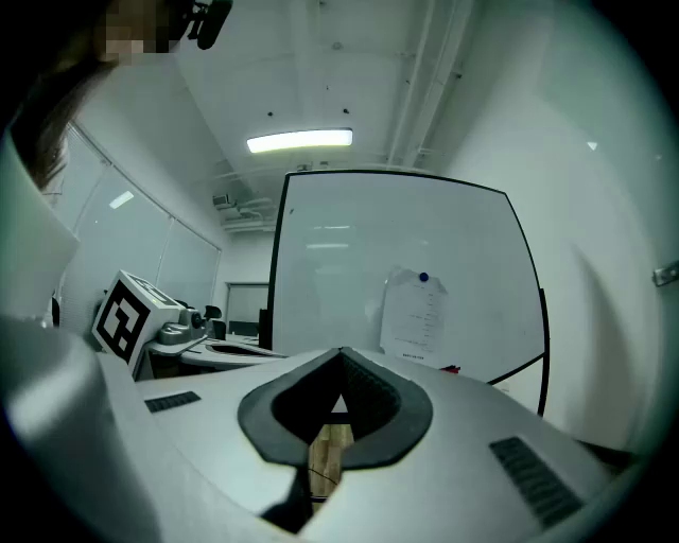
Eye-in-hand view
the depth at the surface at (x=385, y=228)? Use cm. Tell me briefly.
From the viewpoint of this photo, the surface at (x=385, y=228) is 54.8 cm away.
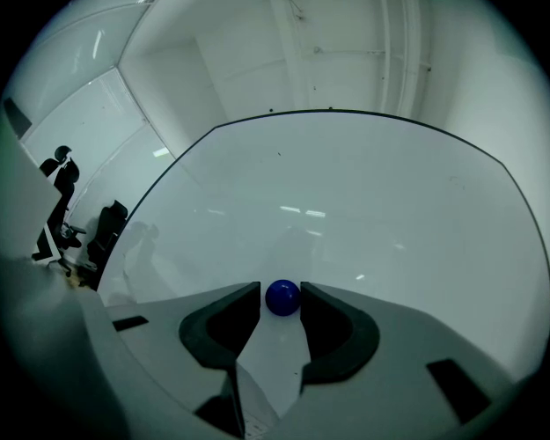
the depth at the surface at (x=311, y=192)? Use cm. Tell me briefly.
From the viewpoint of this photo, the surface at (x=311, y=192) is 16.1 cm away.
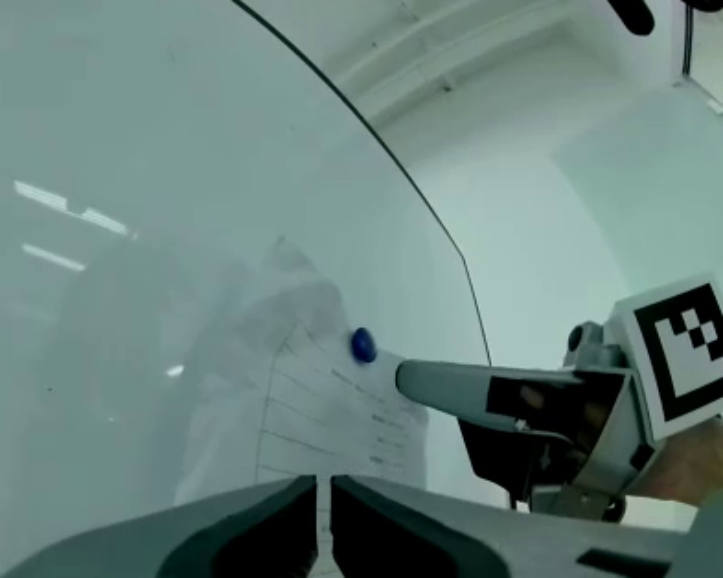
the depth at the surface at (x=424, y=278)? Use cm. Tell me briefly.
From the viewpoint of this photo, the surface at (x=424, y=278) is 45.5 cm away.
